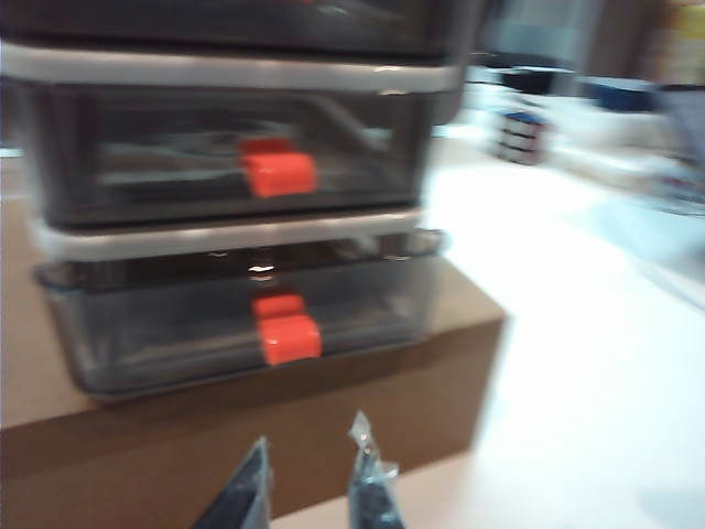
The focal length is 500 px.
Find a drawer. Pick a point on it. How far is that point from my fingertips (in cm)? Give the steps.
Where the fingertips would meet: at (313, 466), depth ≈ 9.5 cm
Drawer: at (243, 321), depth ≈ 18.3 cm
Forward = object depth − fingertip depth = 18.3 − 9.5 = 8.8 cm
Right of the fingertips ≈ -3.4 cm
Down from the fingertips ≈ -1.8 cm
Distance = √(forward² + right² + down²) = √(8.8² + (-3.4)² + (-1.8)²) = 9.6 cm
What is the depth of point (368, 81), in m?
0.168
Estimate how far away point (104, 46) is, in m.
0.136
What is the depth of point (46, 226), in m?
0.152
